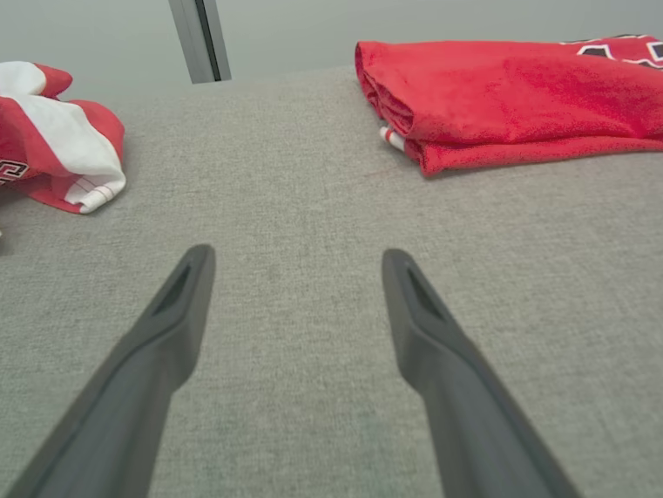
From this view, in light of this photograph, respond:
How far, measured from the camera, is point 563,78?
260 millimetres

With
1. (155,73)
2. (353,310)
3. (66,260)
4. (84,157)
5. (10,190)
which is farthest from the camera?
(155,73)

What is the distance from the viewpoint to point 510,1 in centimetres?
62.5

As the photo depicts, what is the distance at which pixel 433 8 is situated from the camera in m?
0.62

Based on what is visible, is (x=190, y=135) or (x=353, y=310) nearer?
(x=353, y=310)

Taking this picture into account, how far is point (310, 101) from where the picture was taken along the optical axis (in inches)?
12.56

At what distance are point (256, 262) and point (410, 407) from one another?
90 mm

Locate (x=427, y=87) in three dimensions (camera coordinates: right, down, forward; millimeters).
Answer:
(57, -97, 258)

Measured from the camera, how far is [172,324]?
3.15 inches

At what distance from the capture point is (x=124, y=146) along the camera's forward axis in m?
0.28

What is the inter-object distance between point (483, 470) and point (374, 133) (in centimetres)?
23.3

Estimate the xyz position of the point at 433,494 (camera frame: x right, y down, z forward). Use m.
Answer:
(0.030, 0.073, 0.130)

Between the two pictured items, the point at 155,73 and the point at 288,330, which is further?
the point at 155,73

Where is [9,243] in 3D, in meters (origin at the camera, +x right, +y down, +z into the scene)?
(-0.170, -0.003, 0.212)

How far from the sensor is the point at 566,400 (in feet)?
0.48

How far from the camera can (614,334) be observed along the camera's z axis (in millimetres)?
164

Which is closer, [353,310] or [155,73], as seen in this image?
[353,310]

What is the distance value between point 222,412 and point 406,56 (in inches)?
10.79

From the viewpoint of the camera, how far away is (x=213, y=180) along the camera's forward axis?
0.24 metres

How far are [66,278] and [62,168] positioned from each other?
6.3cm

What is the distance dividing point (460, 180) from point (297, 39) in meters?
0.51

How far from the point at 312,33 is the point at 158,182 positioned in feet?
1.60

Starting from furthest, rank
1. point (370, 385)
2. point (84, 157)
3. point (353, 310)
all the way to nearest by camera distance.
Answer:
point (84, 157) → point (353, 310) → point (370, 385)
